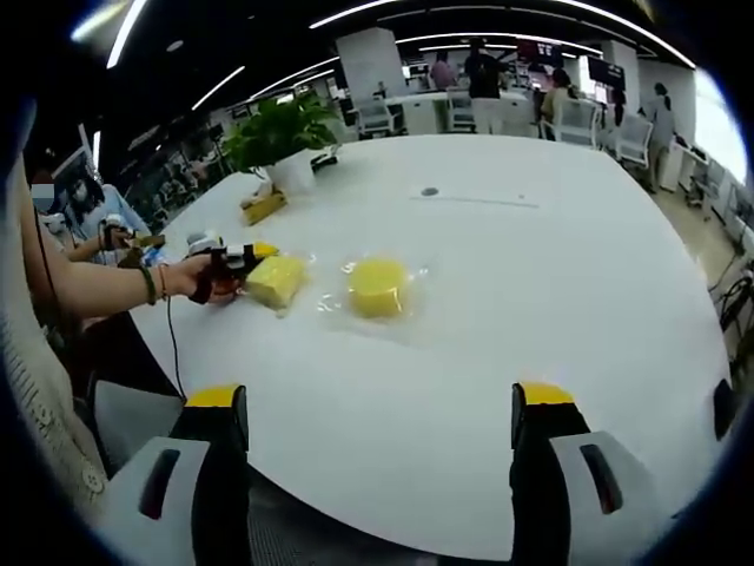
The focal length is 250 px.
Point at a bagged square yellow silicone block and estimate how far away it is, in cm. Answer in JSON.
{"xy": [276, 280], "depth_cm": 37.2}
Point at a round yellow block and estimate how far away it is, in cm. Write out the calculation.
Position in the image: (378, 282)
Edges: (378, 258), (378, 316)
Apparent span = 316 - 258 = 58 px
Real span ≈ 8.0 cm
Depth = focal length × real span / apparent span = 250 × 8.0 / 58 = 34.5 cm
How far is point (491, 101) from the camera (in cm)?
195.5
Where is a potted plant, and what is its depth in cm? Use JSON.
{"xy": [273, 140], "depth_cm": 55.4}
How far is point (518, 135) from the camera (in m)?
2.264
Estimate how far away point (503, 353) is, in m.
0.249
